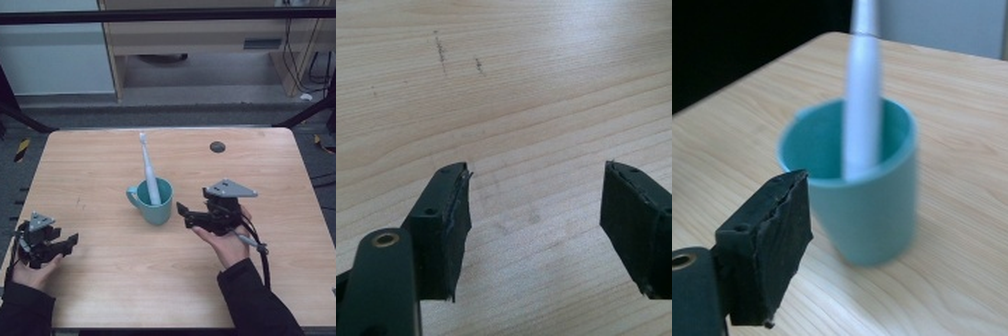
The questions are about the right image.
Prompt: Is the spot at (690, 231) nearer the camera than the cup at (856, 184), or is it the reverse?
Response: The cup at (856, 184).

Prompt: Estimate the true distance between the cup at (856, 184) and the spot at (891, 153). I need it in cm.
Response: About 7.4cm.

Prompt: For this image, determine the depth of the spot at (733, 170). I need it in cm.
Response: About 36.7cm.

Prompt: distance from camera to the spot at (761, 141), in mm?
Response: About 398mm.

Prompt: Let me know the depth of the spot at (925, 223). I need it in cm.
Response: About 25.2cm.

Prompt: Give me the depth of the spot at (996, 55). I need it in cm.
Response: About 132.6cm.

